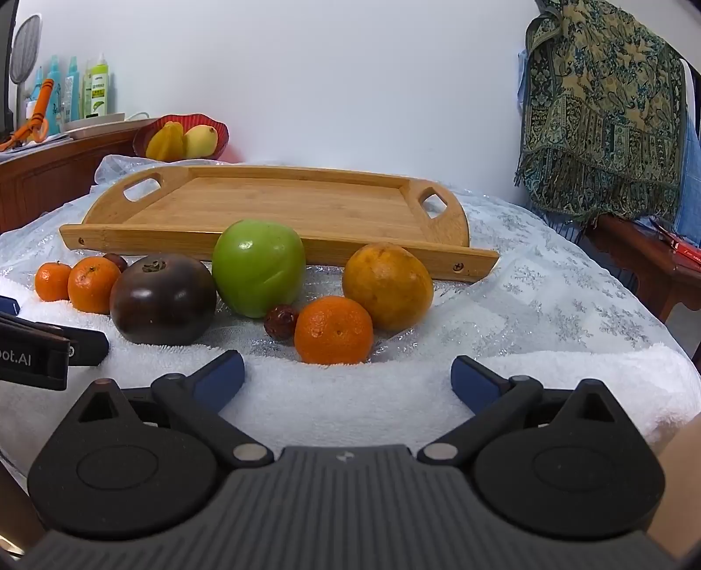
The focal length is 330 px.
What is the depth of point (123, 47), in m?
0.585
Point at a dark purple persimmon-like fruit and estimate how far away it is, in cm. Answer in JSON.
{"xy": [163, 299], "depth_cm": 14.2}
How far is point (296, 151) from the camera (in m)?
0.747
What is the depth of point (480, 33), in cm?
57.2
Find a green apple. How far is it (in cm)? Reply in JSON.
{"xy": [259, 267], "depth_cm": 17.0}
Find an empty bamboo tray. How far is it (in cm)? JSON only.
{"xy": [280, 205], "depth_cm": 33.2}
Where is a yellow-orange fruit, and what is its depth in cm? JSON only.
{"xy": [388, 287], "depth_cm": 16.5}
